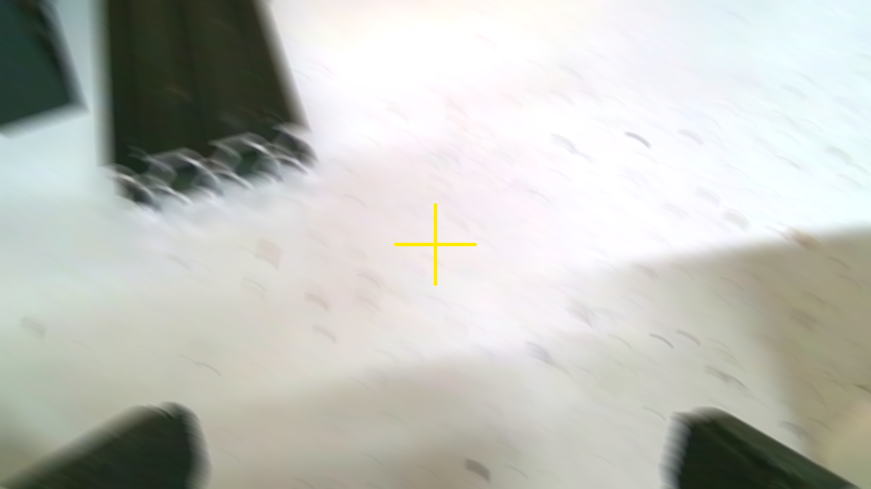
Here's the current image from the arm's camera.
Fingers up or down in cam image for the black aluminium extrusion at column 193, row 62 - up
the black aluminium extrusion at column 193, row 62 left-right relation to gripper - left
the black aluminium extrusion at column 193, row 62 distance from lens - 0.202 m
